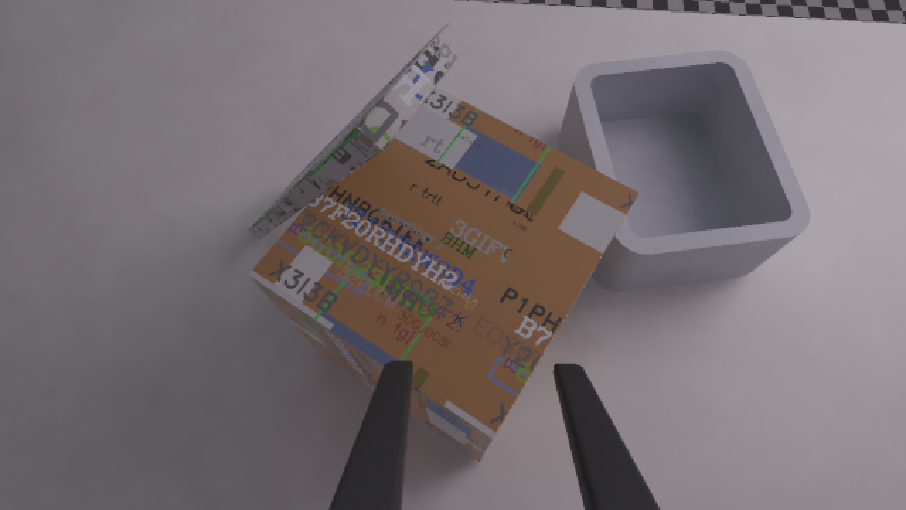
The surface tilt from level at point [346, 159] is 90°.
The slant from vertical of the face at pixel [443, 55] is 58°.
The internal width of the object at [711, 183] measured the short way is 8.3 centimetres.
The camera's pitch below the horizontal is 66°.
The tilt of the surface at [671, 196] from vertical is 90°.
